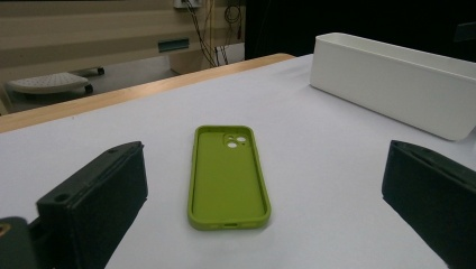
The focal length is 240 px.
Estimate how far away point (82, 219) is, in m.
0.056
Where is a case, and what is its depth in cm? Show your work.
Location: (228, 175)
Opposite edges: (191, 178), (263, 178)
Size in the image = 263 - 191 = 72 px
Actual size: about 7.5 cm
Distance from the camera = focal length * actual size / size in the image = 240 * 7.5 / 72 = 25.0 cm
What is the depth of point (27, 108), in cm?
149.6
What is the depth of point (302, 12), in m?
1.194
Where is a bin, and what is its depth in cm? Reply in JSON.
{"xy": [394, 92], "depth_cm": 38.0}
